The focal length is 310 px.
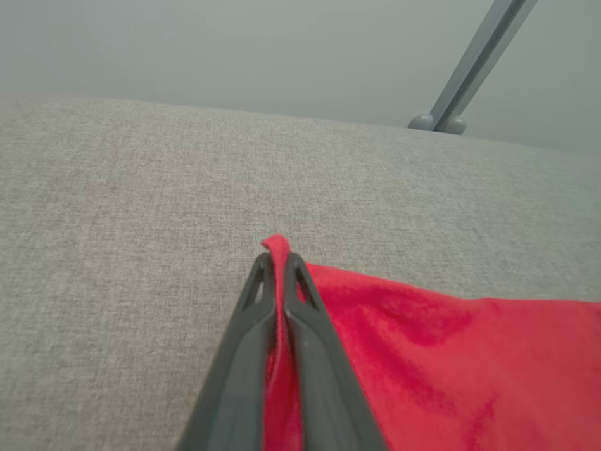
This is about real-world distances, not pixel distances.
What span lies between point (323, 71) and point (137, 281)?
45.2 centimetres

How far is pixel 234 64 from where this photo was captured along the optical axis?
0.454m

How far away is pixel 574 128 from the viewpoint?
2.048 ft

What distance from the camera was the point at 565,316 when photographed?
142 millimetres

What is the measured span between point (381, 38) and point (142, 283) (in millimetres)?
480

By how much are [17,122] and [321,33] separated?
391mm

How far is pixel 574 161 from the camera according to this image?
11.94 inches

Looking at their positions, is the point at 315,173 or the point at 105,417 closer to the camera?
the point at 105,417

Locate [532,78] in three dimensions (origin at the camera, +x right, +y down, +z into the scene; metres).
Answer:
(0.399, -0.252, 0.537)

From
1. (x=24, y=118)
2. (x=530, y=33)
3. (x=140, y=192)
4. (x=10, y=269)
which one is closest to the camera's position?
(x=10, y=269)

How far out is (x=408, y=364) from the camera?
0.370 feet

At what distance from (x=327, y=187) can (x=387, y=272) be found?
0.210 ft

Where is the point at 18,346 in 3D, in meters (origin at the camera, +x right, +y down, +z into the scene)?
(-0.096, 0.041, 0.096)

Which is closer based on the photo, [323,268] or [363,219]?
[323,268]

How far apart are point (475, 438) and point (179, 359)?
0.105 m

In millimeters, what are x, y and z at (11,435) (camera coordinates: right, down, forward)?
(-85, 62, 80)

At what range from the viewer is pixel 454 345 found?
124 mm

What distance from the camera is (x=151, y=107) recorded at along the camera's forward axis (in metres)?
0.211

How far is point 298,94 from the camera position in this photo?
1.647ft

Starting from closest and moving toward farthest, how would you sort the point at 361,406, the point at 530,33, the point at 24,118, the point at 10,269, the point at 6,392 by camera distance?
1. the point at 361,406
2. the point at 6,392
3. the point at 10,269
4. the point at 24,118
5. the point at 530,33

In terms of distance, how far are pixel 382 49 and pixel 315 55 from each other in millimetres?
100

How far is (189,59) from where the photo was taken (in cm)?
43.9

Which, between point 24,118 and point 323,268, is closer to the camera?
point 323,268
